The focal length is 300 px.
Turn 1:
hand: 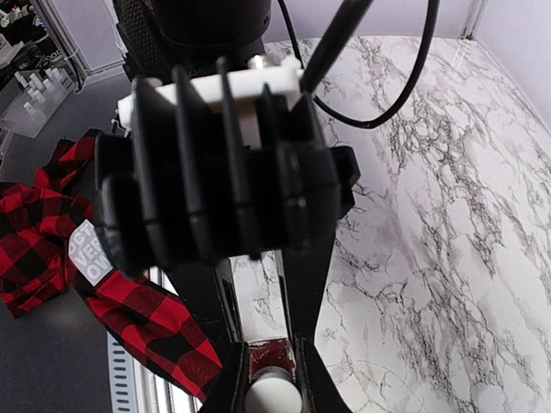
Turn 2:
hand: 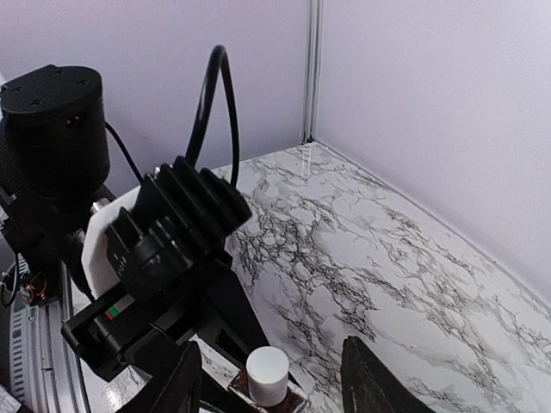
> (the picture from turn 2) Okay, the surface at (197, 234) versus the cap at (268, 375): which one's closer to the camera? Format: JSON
{"value": "surface at (197, 234)"}
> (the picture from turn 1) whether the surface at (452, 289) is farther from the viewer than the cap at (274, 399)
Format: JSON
{"value": true}
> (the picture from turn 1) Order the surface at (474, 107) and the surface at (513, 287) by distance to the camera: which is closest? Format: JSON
{"value": "surface at (513, 287)"}
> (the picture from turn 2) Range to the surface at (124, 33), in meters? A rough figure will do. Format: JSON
{"value_m": 0.51}
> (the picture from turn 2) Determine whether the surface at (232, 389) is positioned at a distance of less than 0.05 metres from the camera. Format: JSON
{"value": false}
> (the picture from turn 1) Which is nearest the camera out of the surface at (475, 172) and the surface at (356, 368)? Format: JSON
{"value": "surface at (356, 368)"}
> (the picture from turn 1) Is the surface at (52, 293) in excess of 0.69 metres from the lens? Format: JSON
{"value": false}
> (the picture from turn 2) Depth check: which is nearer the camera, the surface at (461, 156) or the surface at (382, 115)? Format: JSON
{"value": "surface at (461, 156)"}
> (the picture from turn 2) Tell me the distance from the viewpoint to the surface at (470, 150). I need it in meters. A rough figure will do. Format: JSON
{"value_m": 0.49}
